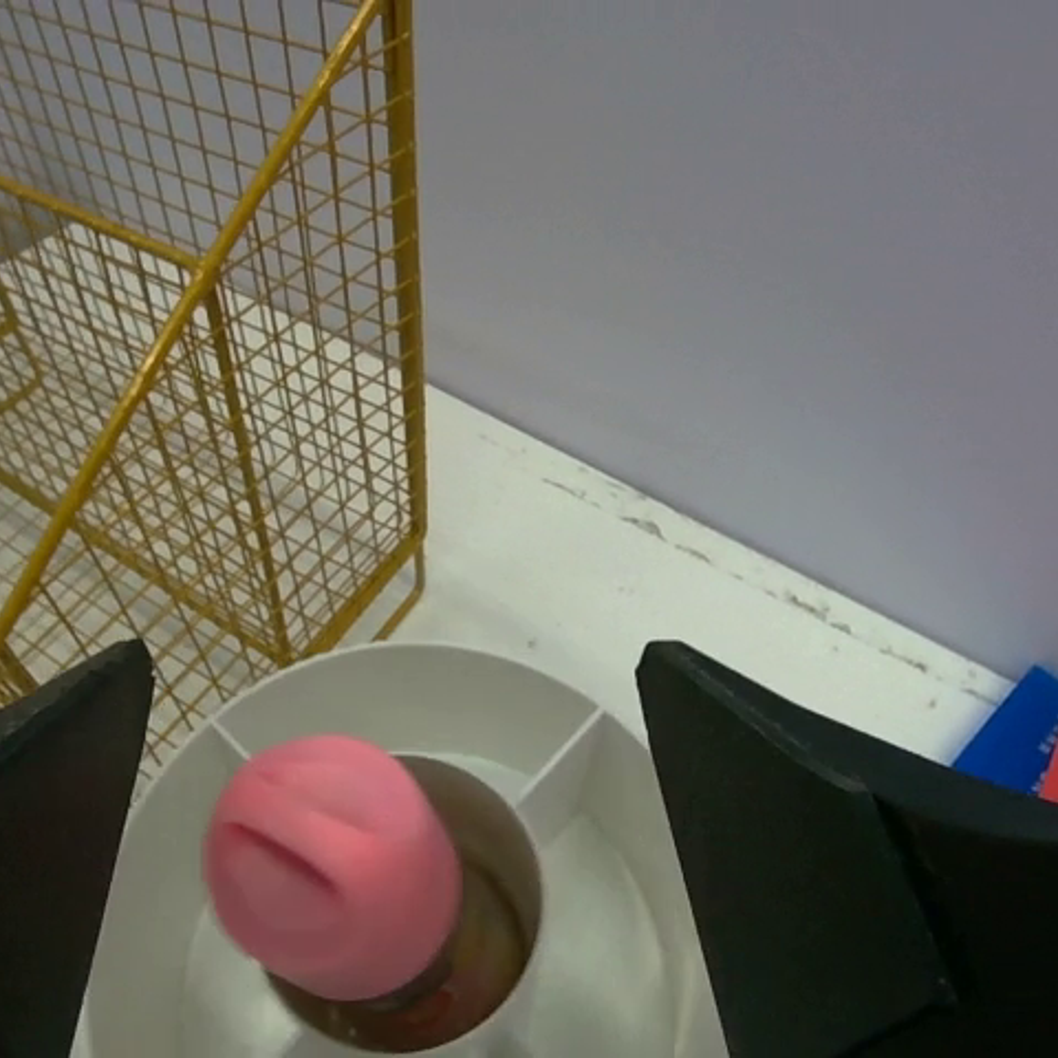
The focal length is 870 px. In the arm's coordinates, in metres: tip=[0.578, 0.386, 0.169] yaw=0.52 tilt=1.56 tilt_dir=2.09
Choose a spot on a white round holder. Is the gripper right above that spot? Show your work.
White round holder: at (483, 717)
Spot straight below the gripper: (417, 962)
Error right in the image ≈ 0.023 m
Error up in the image ≈ 0.048 m
Image right, in the arm's axes = (cos(yaw), sin(yaw)) = (cos(0.52), sin(0.52)) = (0.868, 0.497)
Image up, in the arm's axes = (-sin(yaw), cos(yaw)) = (-0.497, 0.868)
Move = error right × image right + error up × image up = 0.023 × (0.868, 0.497) + 0.048 × (-0.497, 0.868) = (-0.004, 0.053) m
Target = tip + move = (0.578, 0.386) + (-0.004, 0.053) = (0.574, 0.439) m
Length of the move = √((-0.004)² + 0.053²) = 0.053 m
Lined up (within 0.02 m)? 0.053 ≥ 0.02, so no
